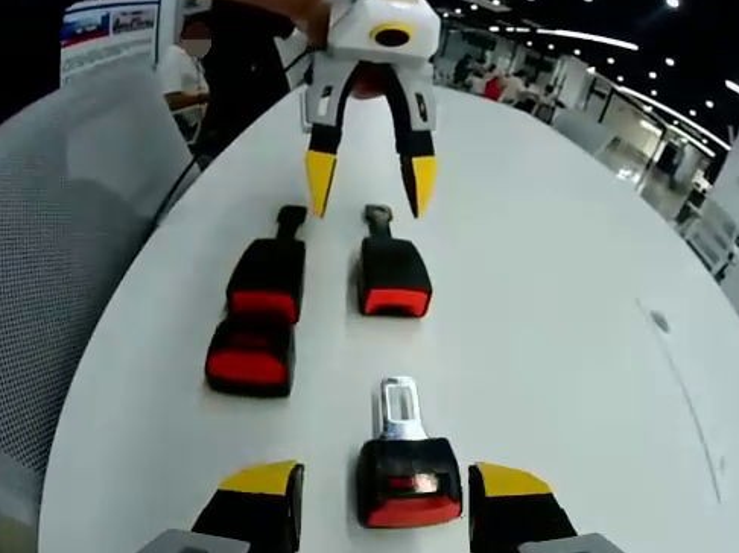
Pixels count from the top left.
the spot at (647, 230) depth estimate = 577 mm.
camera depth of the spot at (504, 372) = 217 mm.
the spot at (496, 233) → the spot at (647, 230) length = 579 mm.
